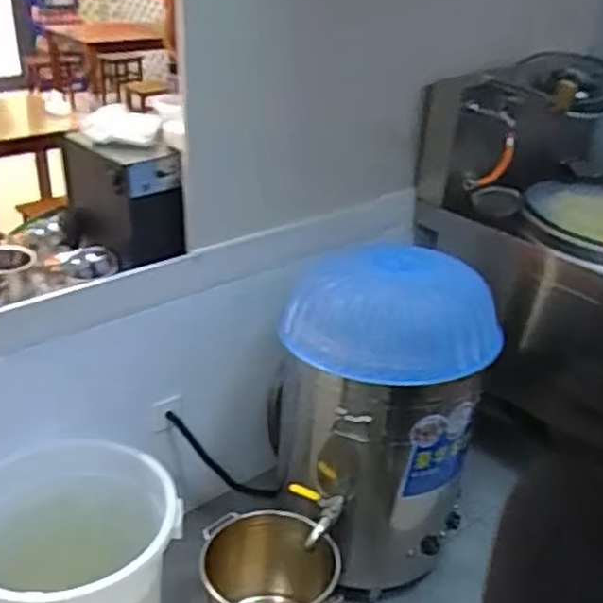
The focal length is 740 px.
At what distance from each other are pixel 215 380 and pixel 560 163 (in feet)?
4.570

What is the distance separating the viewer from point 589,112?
2.135 metres

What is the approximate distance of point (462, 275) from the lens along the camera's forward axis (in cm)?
167.5

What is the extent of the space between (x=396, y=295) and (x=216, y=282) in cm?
47.6

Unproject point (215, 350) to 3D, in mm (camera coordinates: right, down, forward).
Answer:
(-229, 131, 1962)

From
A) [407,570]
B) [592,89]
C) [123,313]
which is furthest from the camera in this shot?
[592,89]

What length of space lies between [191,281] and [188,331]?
130 mm

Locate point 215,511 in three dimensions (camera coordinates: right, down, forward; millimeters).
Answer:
(-245, 595, 2044)

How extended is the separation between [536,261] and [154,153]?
3.867 feet

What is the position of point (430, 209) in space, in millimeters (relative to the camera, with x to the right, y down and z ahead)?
(387, -272, 2253)

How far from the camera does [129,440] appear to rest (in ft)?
5.921

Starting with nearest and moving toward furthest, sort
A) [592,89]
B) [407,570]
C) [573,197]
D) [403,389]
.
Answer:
[403,389] → [407,570] → [592,89] → [573,197]

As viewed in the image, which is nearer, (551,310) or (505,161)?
(505,161)

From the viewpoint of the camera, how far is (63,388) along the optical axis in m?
1.659

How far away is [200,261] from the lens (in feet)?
5.987

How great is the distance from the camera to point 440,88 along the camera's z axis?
2179 mm

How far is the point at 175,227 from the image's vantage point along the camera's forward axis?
1.832 m

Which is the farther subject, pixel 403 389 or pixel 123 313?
pixel 123 313

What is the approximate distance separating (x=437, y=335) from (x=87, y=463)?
0.845 m

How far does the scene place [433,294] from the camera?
1.651m

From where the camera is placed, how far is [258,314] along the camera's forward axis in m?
2.039

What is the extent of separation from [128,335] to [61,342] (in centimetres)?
16.1

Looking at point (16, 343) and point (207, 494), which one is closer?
point (16, 343)
